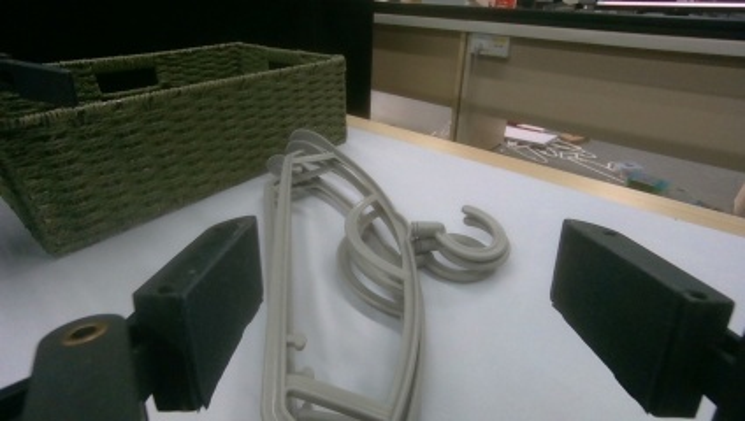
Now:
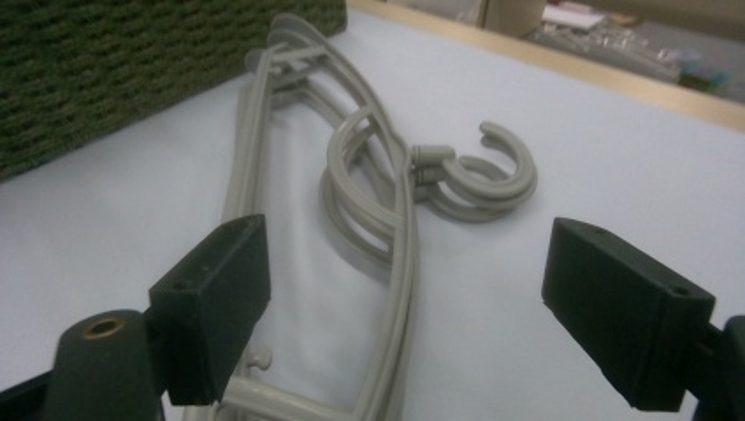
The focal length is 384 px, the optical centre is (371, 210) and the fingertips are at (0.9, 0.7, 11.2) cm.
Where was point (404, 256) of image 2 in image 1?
[414, 299]
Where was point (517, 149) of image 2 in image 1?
[492, 225]
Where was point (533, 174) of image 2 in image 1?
[506, 243]
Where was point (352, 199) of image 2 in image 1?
[367, 258]
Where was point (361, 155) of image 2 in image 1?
[368, 233]
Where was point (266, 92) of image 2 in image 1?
[291, 184]
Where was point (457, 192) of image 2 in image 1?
[448, 257]
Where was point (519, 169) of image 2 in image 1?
[495, 240]
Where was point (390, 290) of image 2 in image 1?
[405, 324]
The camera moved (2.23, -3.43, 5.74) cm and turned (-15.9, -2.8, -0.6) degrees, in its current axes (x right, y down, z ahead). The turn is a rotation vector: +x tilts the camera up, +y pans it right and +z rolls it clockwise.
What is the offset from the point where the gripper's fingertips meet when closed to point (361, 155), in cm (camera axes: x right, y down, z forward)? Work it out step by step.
Same point in image 1: (368, 233)
Lens distortion: small
With the camera's turn undone = (368, 233) rotated by (15.9, 2.8, 0.6) degrees = (387, 125)
Disparity in y = 125 - 155 = -30 px
Pixels from centre = 125 - 210 = -85 px
Depth = (focal length * move down - pixels from centre * move ahead) / disparity = (384 * (-3.43) - (-85) * 5.74) / (-30) = (-1317.12 - (-487.9)) / (-30) = -829.22 / (-30) = 27.6 cm
Right of the camera = (x - centre x) * depth / focal length = (361 - 371) * 27.6 / 384 = -0.7 cm
Down from the camera = (y - centre y) * depth / focal length = (155 - 210) * 27.6 / 384 = -4.0 cm
Offset = (right, down, depth) - fingertips = (-0.7, -4.0, 27.6) - (0.9, 0.7, 11.2) = (-1.6, -4.7, 16.4) cm
Would closing now pinch that exact spot? no
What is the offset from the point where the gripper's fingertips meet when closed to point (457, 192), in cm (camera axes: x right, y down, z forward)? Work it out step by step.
Same point in image 1: (448, 257)
Lens distortion: small
With the camera's turn undone = (448, 257) rotated by (15.9, 2.8, 0.6) degrees = (468, 151)
Disparity in y = 151 - 192 = -41 px
Pixels from centre = 151 - 210 = -59 px
Depth = (focal length * move down - pixels from centre * move ahead) / disparity = (384 * (-3.43) - (-59) * 5.74) / (-41) = (-1317.12 - (-338.66)) / (-41) = -978.46 / (-41) = 23.9 cm
Right of the camera = (x - centre x) * depth / focal length = (457 - 371) * 23.9 / 384 = 5.4 cm
Down from the camera = (y - centre y) * depth / focal length = (192 - 210) * 23.9 / 384 = -1.1 cm
Offset = (right, down, depth) - fingertips = (5.4, -1.1, 23.9) - (0.9, 0.7, 11.2) = (4.5, -1.8, 12.7) cm
Would closing now pinch that exact spot? no
